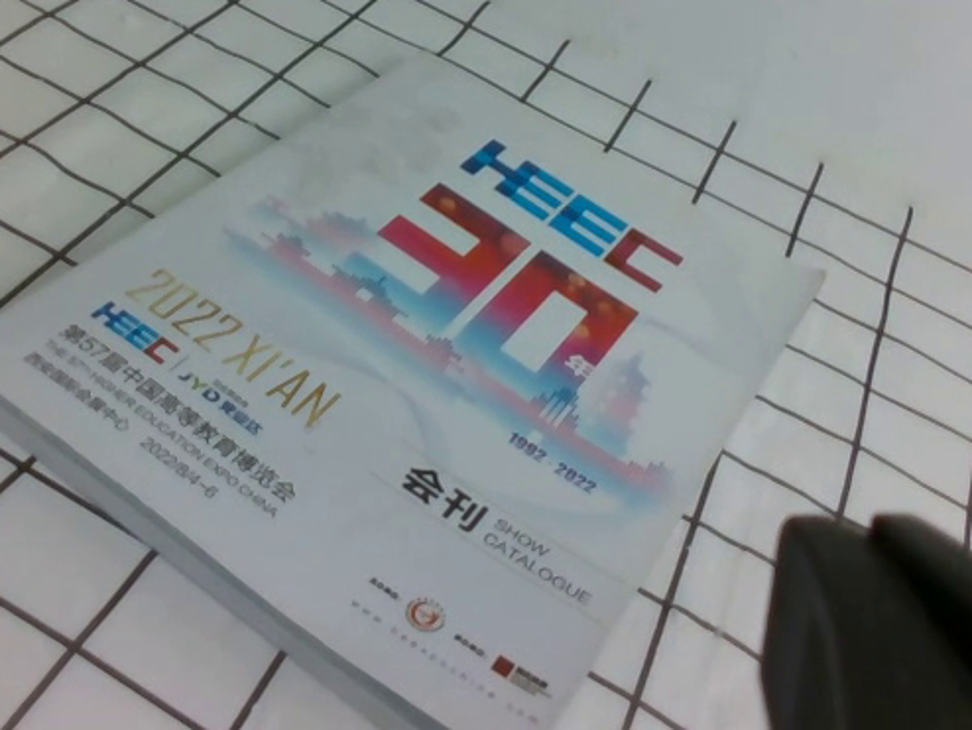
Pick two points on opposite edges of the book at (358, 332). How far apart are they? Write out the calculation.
Physical size ≈ 21.3 cm
Edges: (174, 206), (665, 544)
Apparent size = √((665 - 174)² + (544 - 206)²) = 596 px
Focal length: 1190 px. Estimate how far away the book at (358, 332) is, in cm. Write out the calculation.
Depth = focal length × physical size / apparent size = 1190 × 21.3 / 596 = 42.5 cm
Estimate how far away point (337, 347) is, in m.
0.417
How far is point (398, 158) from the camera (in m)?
0.510
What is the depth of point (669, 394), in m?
0.451
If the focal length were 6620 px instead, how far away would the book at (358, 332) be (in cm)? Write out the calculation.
Depth = focal length × physical size / apparent size = 6620 × 21.3 / 596 = 236.6 cm
